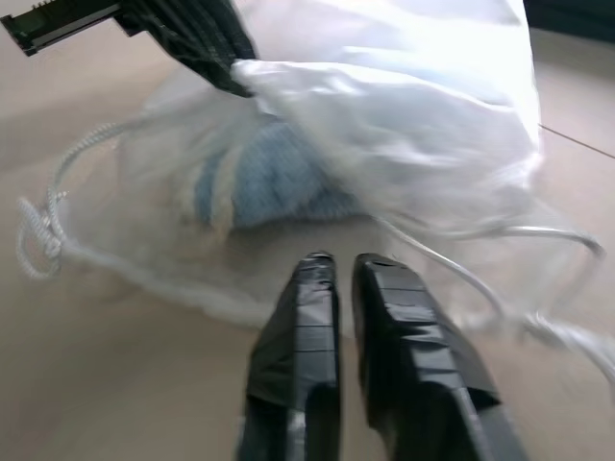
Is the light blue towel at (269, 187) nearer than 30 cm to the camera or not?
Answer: yes
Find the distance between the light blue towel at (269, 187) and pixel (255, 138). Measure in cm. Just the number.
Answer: 1.8
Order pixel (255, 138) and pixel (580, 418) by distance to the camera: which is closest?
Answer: pixel (580, 418)
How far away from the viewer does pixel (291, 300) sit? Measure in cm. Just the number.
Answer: 7.0
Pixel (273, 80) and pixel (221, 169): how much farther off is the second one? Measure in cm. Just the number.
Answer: 3.0
